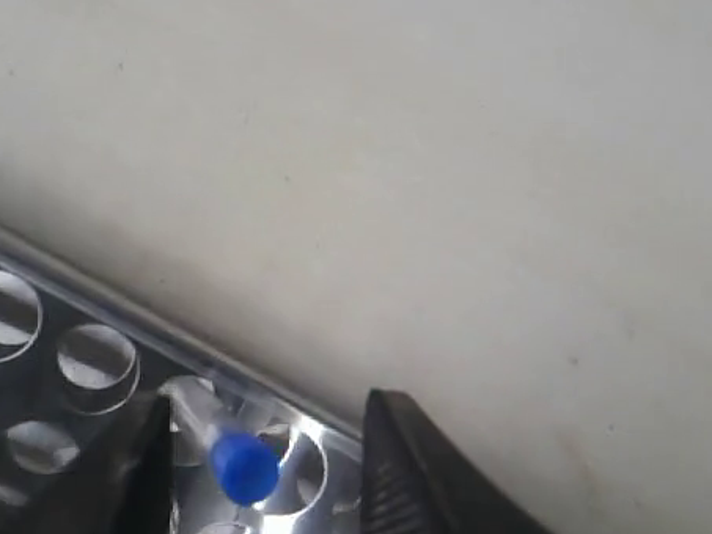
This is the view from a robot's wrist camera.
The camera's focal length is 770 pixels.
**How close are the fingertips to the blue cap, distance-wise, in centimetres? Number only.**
3.3

